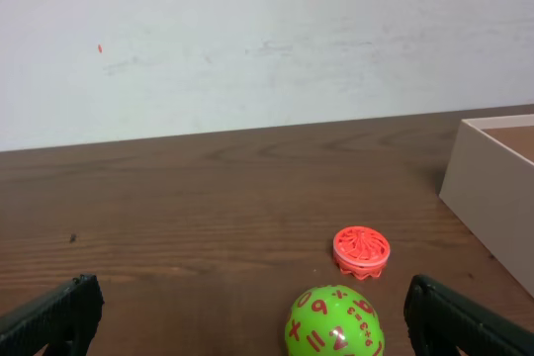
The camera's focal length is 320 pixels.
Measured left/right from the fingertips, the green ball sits 5 centimetres to the right.
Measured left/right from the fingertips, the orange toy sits 11 centimetres to the right.
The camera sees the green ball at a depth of 20 centimetres.
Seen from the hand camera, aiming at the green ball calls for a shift down.
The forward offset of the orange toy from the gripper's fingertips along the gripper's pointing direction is 17 centimetres.
